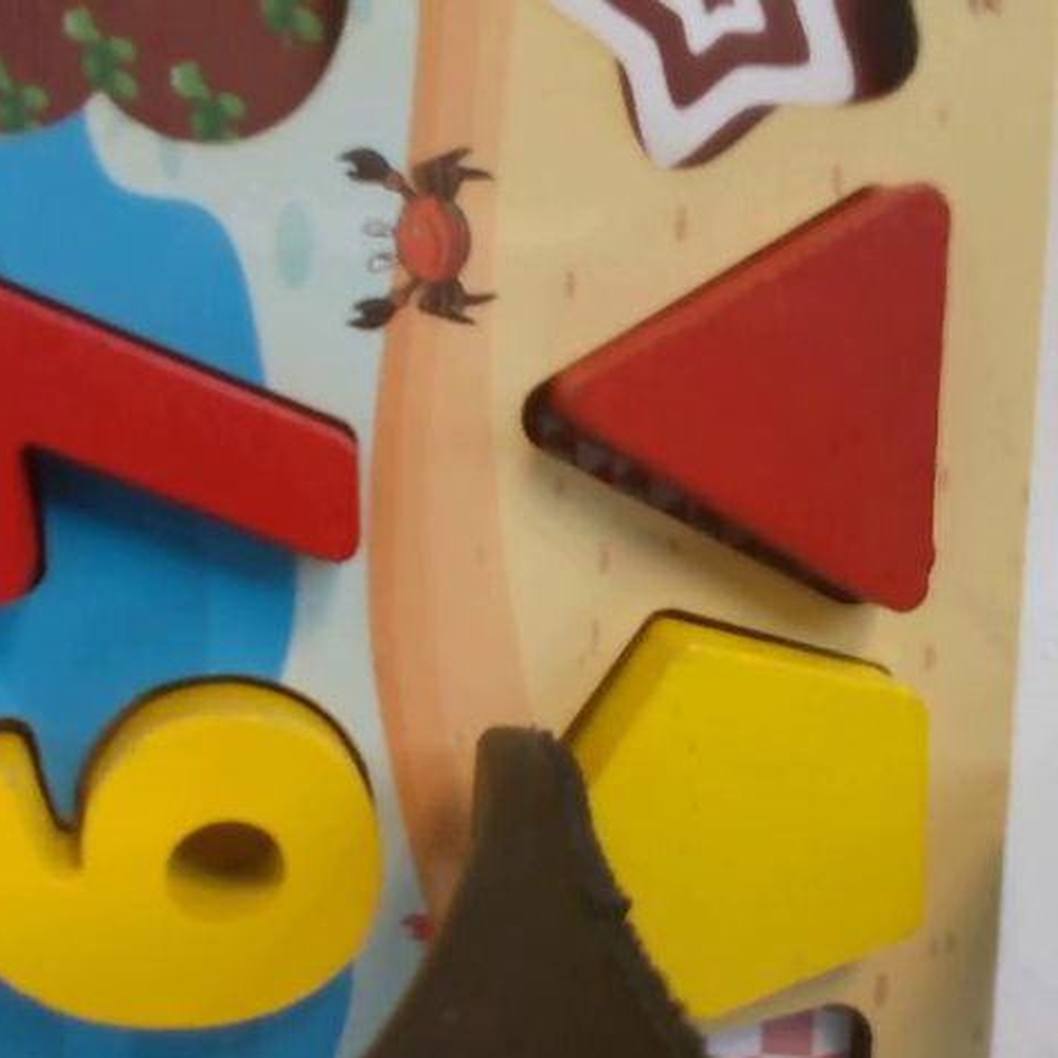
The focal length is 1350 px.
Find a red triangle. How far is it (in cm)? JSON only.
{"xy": [791, 402], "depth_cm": 11.3}
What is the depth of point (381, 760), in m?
0.12
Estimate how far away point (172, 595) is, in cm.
11.8
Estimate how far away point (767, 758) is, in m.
0.12
